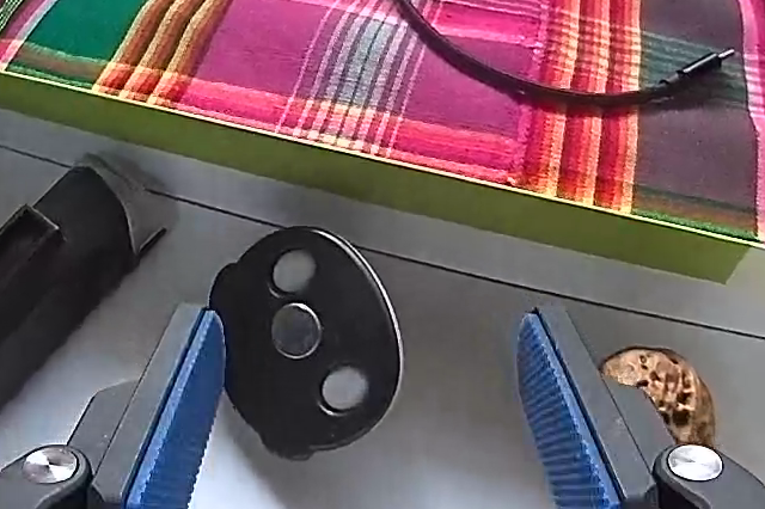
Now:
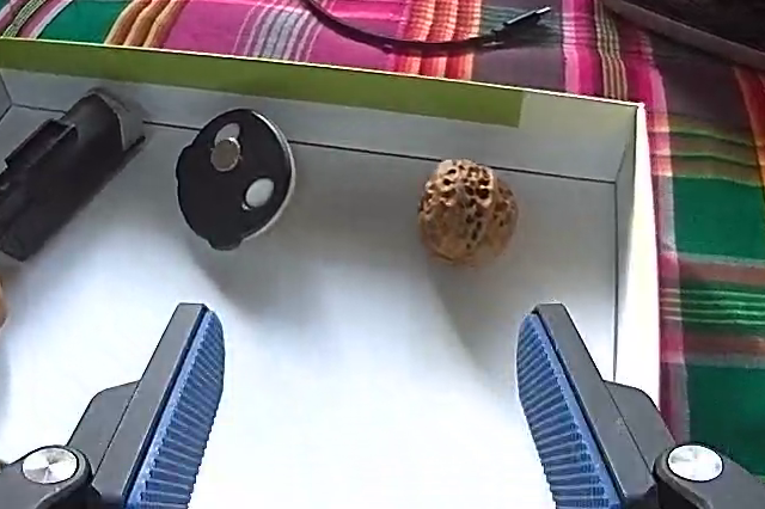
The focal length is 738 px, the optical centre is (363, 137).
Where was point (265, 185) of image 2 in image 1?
[354, 381]
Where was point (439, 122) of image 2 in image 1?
[611, 265]
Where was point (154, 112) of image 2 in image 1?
[179, 186]
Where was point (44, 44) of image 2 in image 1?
[24, 78]
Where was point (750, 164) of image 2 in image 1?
out of view
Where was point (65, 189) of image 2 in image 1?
[47, 318]
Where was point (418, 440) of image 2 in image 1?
out of view
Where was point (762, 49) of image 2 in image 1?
out of view
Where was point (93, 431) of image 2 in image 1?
on the gripper
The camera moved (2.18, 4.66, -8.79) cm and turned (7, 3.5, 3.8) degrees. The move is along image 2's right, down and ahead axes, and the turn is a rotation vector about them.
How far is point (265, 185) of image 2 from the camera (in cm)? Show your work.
In image 1: (354, 381)
Lens distortion: too large to triangulate
Depth ~ 21.7 cm
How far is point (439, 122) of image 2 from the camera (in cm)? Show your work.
In image 1: (611, 265)
Lens distortion: too large to triangulate
Depth ~ 23.4 cm
